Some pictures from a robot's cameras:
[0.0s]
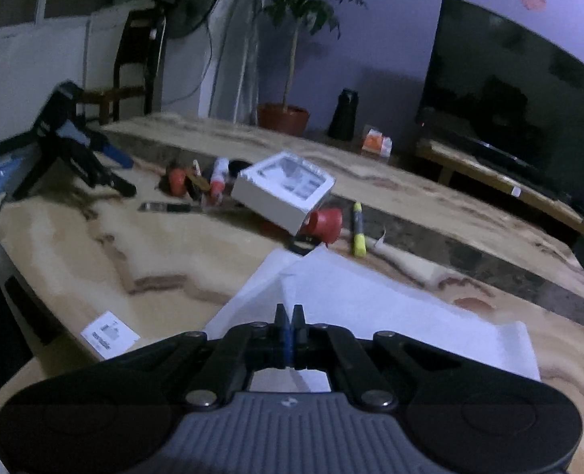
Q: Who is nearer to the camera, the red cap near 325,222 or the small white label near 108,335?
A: The small white label is nearer the lens.
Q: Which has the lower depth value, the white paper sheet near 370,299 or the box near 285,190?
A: That would be the white paper sheet.
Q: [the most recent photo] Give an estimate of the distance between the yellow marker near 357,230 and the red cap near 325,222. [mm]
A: They're about 60 millimeters apart.
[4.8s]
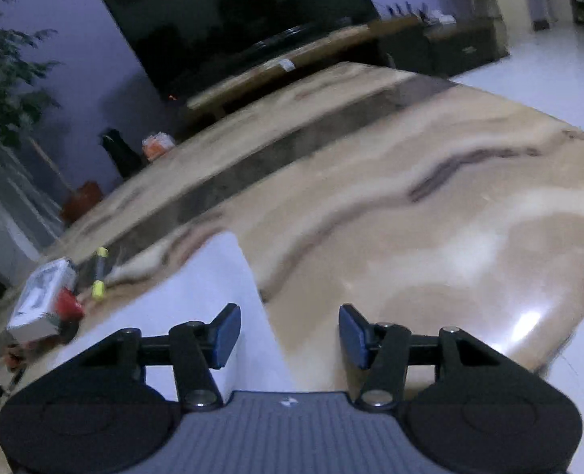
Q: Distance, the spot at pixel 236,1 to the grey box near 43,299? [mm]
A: ~1262 millimeters
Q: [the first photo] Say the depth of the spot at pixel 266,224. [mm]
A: Estimated at 363 millimeters.
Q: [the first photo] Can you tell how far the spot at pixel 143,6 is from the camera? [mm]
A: Roughly 1367 millimeters.
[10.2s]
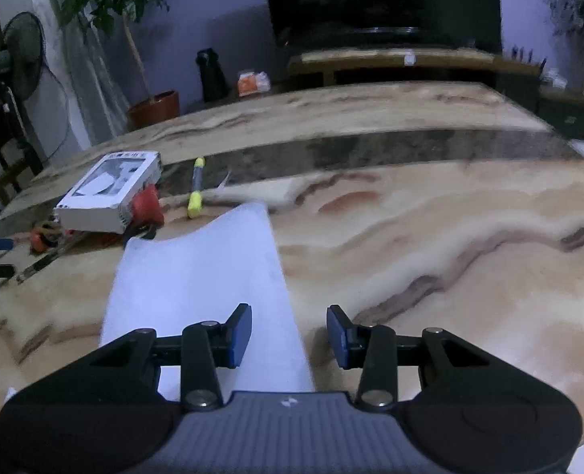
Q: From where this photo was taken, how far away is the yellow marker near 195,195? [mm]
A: Roughly 304 millimeters.
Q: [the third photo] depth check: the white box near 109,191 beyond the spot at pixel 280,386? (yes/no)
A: yes
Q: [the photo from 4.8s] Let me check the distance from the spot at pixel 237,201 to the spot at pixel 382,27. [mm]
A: About 1229 millimeters.
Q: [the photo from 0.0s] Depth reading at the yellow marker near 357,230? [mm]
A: About 368 millimeters from the camera.
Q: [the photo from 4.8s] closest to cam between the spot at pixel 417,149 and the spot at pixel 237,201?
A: The spot at pixel 417,149 is in front.
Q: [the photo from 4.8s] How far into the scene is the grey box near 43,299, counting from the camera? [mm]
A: Close to 285 millimeters.
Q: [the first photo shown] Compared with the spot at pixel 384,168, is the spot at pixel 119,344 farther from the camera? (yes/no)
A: no
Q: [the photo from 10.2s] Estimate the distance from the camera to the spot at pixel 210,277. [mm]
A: Roughly 224 millimeters.
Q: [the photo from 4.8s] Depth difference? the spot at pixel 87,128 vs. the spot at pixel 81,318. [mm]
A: Depth difference is 963 millimeters.
